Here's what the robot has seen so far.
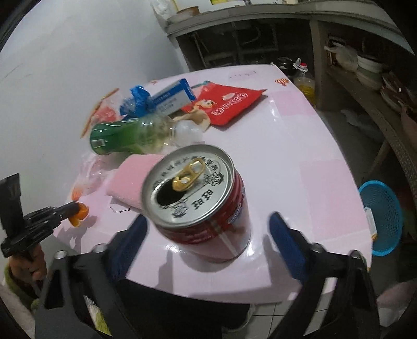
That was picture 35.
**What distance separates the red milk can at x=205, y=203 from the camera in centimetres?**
8.1

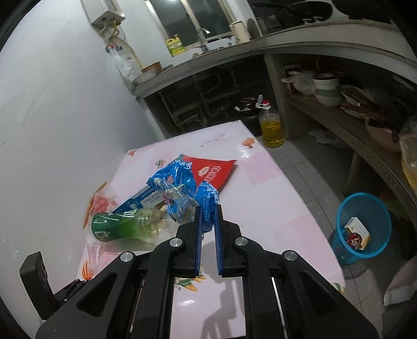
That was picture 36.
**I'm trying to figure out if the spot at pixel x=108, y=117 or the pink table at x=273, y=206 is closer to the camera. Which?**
pink table at x=273, y=206

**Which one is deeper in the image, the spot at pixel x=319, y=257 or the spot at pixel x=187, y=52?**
spot at pixel x=187, y=52

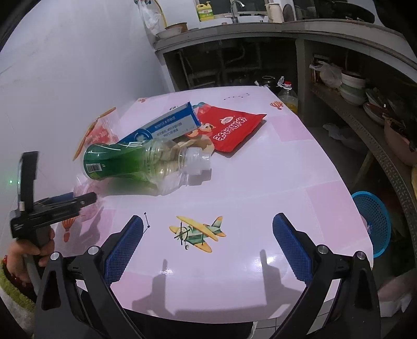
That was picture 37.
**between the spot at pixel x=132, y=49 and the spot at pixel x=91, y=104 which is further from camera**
spot at pixel x=132, y=49

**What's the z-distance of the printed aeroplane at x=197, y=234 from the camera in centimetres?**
18.1

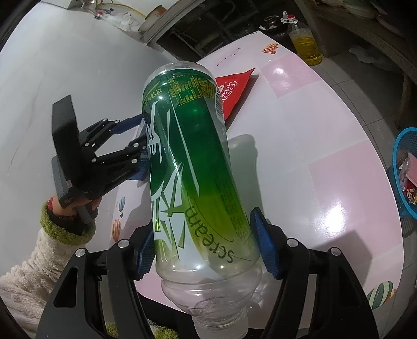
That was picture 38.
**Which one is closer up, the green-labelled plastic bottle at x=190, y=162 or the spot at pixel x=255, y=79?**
green-labelled plastic bottle at x=190, y=162

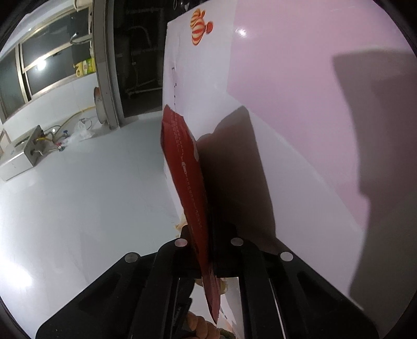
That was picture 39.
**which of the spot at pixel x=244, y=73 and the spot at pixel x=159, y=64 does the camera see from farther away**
spot at pixel x=159, y=64

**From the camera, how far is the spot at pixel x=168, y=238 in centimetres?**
53.5

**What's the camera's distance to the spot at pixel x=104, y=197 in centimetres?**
59.9

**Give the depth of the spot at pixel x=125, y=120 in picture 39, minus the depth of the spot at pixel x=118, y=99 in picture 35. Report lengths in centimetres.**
65.8

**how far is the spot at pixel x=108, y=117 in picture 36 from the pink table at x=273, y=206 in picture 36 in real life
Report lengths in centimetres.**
87.1

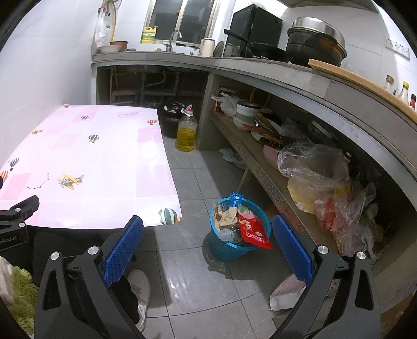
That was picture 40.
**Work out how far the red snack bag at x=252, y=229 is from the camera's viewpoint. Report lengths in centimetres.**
54.9

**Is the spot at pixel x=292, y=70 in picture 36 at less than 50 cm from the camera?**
no

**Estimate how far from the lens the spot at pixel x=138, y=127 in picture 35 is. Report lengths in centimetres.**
22.0

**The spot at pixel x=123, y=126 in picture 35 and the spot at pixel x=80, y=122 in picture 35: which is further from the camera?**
spot at pixel x=80, y=122 in picture 35

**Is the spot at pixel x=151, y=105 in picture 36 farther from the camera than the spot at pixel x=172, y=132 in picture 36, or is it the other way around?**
spot at pixel x=172, y=132 in picture 36

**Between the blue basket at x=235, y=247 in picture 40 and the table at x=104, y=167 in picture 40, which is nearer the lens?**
table

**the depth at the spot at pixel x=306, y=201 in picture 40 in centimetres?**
46.2

